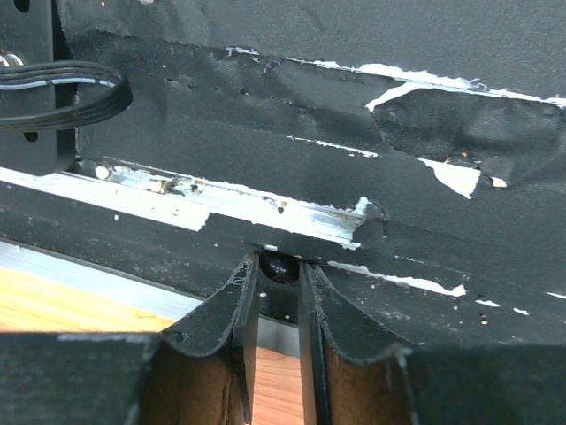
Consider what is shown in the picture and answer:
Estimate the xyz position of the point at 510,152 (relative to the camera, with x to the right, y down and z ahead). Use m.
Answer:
(0.062, -0.016, 0.103)

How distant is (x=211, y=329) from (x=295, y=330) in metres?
0.07

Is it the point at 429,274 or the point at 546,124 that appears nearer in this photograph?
the point at 546,124

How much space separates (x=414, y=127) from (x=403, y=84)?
0.01 meters

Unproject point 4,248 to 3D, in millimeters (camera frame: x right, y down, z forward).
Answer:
(-128, 17, 175)

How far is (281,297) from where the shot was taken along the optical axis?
141mm

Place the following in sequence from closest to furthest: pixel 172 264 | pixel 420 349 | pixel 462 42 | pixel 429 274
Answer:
pixel 420 349 → pixel 462 42 → pixel 429 274 → pixel 172 264

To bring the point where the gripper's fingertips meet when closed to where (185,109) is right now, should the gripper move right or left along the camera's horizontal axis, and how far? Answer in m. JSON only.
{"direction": "left", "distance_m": 0.031}

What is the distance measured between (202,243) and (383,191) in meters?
0.08

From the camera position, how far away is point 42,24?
11.7 centimetres

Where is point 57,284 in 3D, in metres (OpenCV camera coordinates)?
(-0.095, 0.030, 0.159)

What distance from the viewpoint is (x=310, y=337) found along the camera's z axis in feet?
0.27

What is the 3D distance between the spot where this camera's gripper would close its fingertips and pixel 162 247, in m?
0.05

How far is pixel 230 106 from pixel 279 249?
4.9 cm

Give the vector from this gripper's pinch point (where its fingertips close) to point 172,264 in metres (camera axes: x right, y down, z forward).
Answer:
(-0.046, 0.003, 0.015)

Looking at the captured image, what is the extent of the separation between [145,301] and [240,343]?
101 mm

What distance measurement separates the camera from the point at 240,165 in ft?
0.41

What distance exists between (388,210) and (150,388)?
0.10 metres

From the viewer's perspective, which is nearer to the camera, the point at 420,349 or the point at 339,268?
the point at 420,349

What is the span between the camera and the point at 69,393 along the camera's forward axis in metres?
0.03

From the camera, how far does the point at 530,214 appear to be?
10.7 centimetres

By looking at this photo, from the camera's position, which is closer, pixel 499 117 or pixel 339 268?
pixel 499 117

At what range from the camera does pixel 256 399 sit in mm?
150

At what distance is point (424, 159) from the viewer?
0.11 m

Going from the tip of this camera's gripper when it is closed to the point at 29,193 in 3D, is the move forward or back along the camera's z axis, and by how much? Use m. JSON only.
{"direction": "forward", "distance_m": 0.024}

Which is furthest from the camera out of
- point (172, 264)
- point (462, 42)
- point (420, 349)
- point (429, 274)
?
point (172, 264)

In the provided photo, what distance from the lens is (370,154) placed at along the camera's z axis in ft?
0.37
